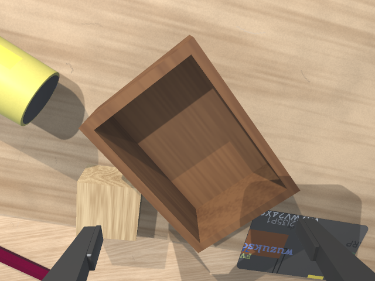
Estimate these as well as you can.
Looking through the camera, the tray at (190, 147) is about 178 mm away.
Looking through the camera, pixel (293, 245) is about 213 mm away.
Looking through the camera, the card at (283, 247) is about 213 mm away.
Looking through the camera, the block at (107, 203) is about 167 mm away.
Looking through the camera, pixel (1, 118) is about 169 mm away.
Looking through the camera, pixel (122, 179) is about 171 mm away.
Depth-wise, of pixel (47, 19) and pixel (24, 197), the nearer is pixel (47, 19).
